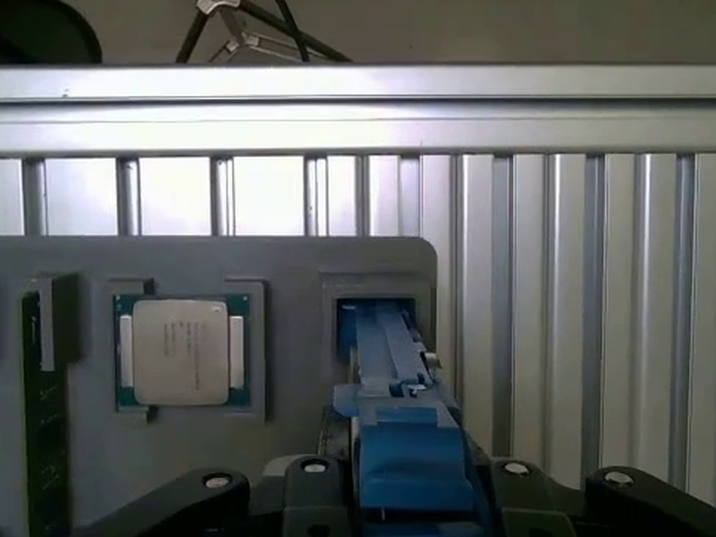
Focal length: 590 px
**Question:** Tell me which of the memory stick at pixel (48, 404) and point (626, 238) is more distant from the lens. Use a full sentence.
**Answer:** Of the two, the memory stick at pixel (48, 404) and point (626, 238), the farther is point (626, 238).

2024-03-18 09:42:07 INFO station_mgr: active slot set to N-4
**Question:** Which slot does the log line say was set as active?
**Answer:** The log line says the active slot was set to N-4.

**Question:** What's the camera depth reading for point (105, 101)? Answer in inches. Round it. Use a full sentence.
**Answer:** In camera coordinates, point (105, 101) has a depth of 10 inches.

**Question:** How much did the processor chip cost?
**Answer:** Can't tell from the photo

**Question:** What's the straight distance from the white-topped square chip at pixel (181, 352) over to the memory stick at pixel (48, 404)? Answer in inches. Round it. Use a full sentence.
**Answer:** The segment joining the white-topped square chip at pixel (181, 352) and the memory stick at pixel (48, 404) has a length of 2 inches.

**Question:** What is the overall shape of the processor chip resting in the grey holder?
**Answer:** Roughly square

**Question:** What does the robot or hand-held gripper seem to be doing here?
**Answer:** Handling computer parts in a tray

